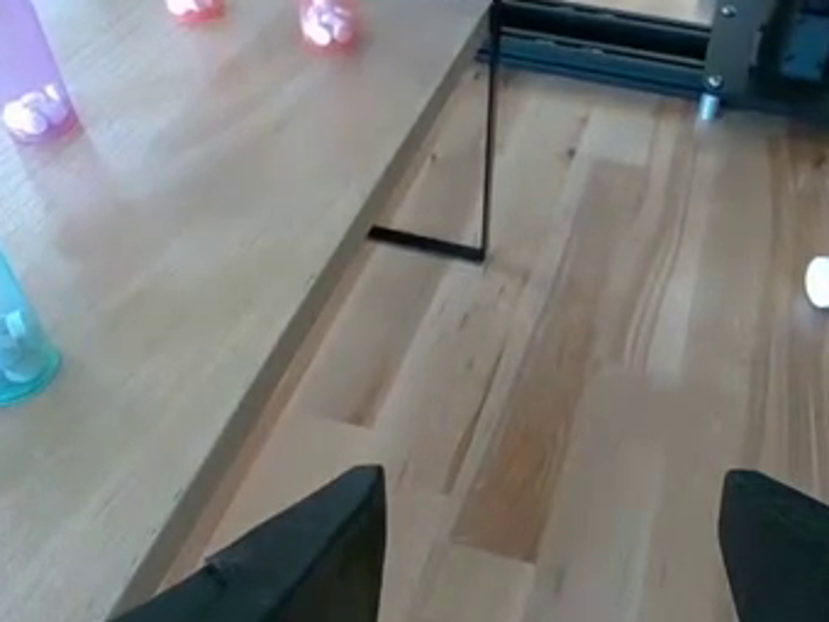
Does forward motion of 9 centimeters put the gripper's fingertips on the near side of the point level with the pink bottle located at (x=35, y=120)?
Yes.
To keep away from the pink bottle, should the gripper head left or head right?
Right.
